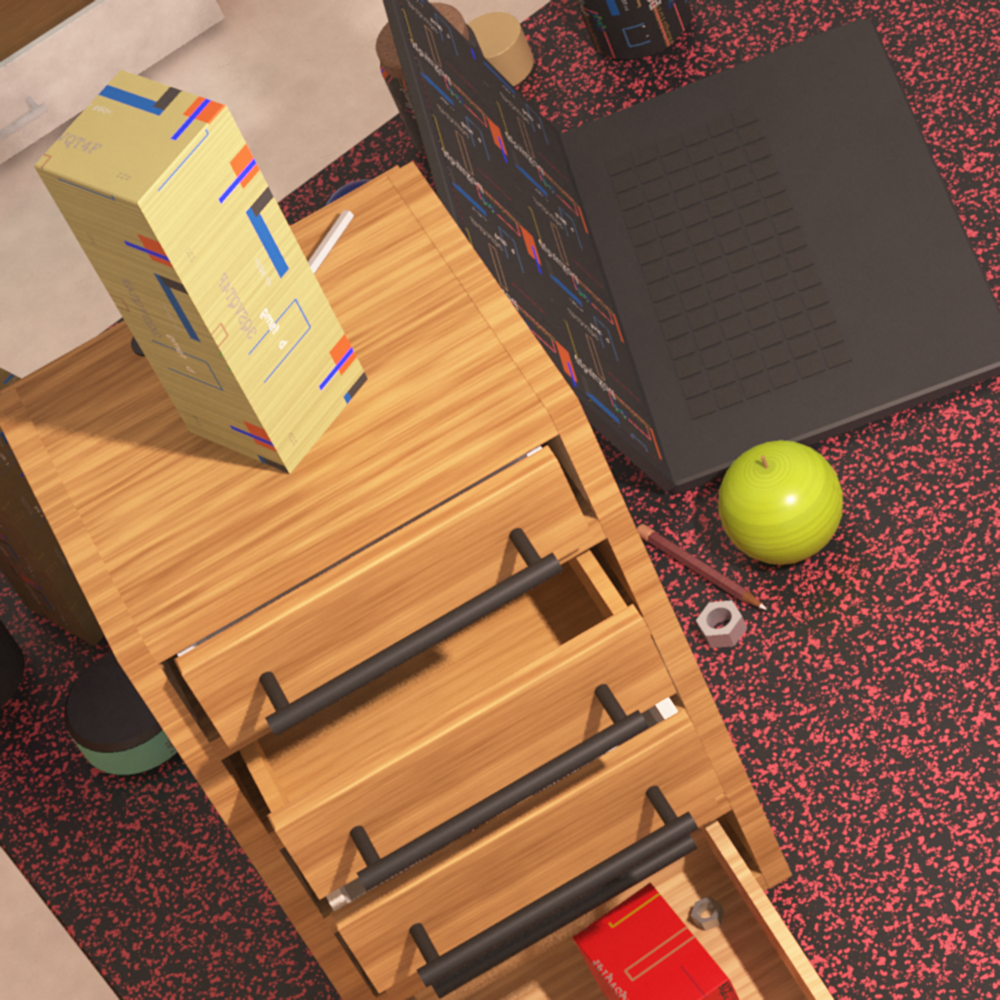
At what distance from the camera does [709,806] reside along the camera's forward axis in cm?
191.1

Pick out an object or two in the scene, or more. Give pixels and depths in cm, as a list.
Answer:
- box (203, 268): 160.8 cm

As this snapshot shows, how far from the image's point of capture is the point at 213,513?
1.707m

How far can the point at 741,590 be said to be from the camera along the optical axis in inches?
84.20

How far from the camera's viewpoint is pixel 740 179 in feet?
7.738

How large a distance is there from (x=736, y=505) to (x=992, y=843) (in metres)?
0.277

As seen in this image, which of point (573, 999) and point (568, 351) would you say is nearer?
point (573, 999)

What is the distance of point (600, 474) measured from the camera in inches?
67.72

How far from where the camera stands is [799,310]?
89.17 inches

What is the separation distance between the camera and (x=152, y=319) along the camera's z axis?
5.441 feet

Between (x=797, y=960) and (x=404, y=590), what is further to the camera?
(x=797, y=960)

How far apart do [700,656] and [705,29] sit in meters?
0.569

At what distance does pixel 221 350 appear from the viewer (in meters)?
1.636

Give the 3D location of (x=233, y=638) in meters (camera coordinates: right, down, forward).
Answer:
(-0.131, 0.068, 1.675)

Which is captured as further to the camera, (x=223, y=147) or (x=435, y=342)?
(x=435, y=342)

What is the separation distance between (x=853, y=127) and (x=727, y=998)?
0.722 metres

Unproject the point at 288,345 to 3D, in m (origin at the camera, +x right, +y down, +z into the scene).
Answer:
(-0.104, -0.076, 1.674)

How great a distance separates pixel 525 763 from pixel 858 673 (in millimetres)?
391
